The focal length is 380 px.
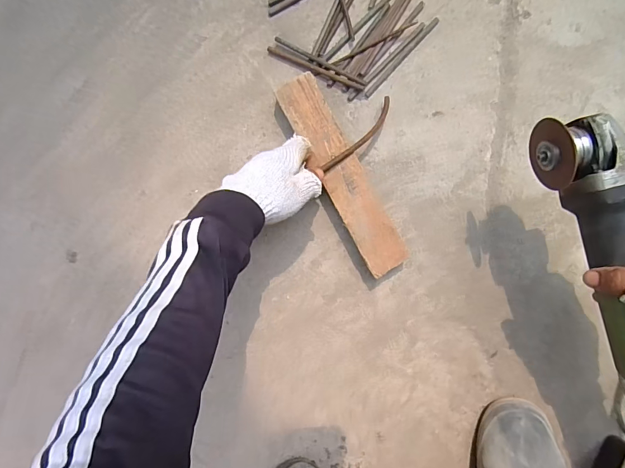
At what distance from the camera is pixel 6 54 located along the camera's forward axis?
1.967 ft

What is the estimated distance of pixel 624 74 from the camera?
19.04 inches

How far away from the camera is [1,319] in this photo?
0.571 metres

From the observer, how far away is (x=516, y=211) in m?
0.494

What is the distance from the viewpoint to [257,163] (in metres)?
0.400

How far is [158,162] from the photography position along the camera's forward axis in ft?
1.805

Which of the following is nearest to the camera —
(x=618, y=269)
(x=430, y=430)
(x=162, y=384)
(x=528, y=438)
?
(x=162, y=384)

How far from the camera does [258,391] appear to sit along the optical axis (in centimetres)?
51.7

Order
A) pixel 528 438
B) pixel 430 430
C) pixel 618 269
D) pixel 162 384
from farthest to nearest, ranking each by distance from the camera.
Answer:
pixel 430 430
pixel 528 438
pixel 618 269
pixel 162 384

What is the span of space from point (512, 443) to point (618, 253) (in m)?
0.263

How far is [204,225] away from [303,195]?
115mm

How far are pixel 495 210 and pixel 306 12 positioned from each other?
386mm

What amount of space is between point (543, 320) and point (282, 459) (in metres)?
0.397

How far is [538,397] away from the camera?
0.472 metres

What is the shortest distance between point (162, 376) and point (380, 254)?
0.290m

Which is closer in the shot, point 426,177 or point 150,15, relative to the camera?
point 426,177

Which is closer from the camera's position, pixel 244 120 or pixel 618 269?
pixel 618 269

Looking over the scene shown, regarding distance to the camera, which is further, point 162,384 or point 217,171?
point 217,171

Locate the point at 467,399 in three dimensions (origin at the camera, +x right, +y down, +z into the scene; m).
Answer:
(0.208, 0.220, 0.485)

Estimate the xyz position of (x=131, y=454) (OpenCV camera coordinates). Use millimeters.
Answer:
(-100, 124, 223)

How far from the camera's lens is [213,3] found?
55.7cm

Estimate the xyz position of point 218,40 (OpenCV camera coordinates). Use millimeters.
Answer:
(-131, -276, 552)

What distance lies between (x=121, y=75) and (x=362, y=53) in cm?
34.7
